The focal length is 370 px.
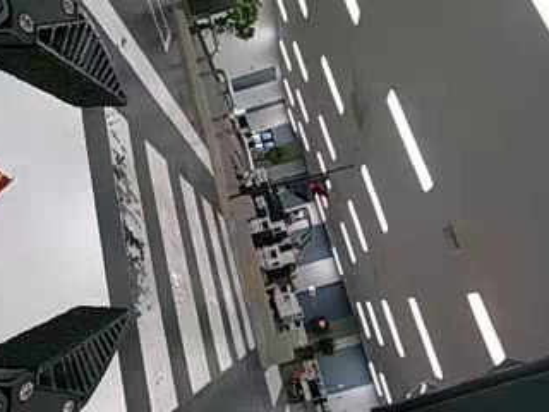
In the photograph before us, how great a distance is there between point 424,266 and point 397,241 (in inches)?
39.44

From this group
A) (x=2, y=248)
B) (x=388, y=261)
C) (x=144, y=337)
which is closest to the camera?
(x=2, y=248)

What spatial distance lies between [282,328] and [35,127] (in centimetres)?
951.9

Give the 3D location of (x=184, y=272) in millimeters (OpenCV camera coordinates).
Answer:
(-855, 626, 3506)

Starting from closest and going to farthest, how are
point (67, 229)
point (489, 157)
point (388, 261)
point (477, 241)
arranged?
1. point (67, 229)
2. point (489, 157)
3. point (477, 241)
4. point (388, 261)

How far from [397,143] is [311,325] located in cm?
925.9

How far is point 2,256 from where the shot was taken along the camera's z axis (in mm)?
407

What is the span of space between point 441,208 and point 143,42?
3988mm

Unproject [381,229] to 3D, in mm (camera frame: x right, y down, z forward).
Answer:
(1945, 422, 6850)

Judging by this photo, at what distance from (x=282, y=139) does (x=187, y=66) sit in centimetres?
508.3

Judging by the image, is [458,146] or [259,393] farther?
[259,393]

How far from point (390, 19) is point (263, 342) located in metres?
5.212

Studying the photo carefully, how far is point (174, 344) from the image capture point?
9.088 ft

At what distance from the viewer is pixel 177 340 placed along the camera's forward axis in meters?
2.861

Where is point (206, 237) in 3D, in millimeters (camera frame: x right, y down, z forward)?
(-887, 414, 4841)

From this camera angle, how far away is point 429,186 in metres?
4.154

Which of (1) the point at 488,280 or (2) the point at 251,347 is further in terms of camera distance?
(2) the point at 251,347

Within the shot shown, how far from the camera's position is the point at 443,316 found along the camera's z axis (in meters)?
4.983

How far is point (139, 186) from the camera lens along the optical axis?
2.983m

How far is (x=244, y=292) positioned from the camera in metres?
6.478

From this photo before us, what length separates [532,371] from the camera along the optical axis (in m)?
1.341

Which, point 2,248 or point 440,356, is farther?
point 440,356

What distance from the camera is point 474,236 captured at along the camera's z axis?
11.562 feet
